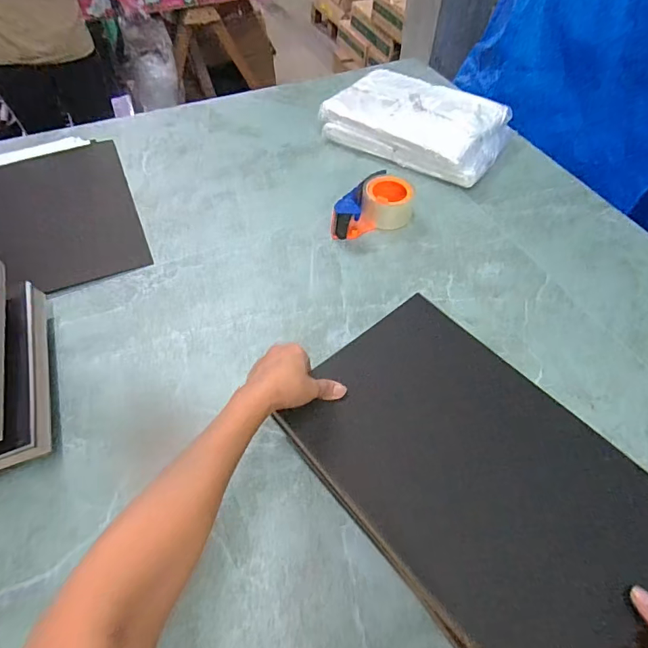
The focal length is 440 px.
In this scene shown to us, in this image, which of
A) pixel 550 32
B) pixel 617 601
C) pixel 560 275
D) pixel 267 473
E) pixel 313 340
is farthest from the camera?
pixel 550 32

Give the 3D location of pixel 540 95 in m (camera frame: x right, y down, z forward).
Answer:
(0.653, -0.690, 1.300)

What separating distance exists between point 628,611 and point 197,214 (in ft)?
2.579

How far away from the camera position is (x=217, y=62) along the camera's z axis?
219.9 cm

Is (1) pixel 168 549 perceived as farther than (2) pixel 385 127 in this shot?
No

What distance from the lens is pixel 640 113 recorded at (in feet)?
3.500

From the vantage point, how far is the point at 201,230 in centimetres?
76.3

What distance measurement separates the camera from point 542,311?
65.4cm

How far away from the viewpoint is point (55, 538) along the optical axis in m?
0.477

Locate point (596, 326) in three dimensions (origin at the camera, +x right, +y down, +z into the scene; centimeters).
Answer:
(39.8, 0.3, 63.2)

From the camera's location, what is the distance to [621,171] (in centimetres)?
114.3

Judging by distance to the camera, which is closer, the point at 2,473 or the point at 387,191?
the point at 2,473

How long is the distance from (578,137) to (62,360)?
1383mm

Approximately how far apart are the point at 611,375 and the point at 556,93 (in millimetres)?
1044

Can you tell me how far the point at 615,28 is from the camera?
3.519 ft

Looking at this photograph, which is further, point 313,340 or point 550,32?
point 550,32

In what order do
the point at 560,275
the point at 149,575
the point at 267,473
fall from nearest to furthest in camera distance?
1. the point at 149,575
2. the point at 267,473
3. the point at 560,275

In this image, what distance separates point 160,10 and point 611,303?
6.236 ft

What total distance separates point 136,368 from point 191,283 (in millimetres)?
162

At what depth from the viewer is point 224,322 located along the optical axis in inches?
25.23

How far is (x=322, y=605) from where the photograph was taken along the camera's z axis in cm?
43.3

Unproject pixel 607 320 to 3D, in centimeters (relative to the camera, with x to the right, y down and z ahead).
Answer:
(41.9, -0.6, 63.8)

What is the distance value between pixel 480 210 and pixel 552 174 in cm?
19.2
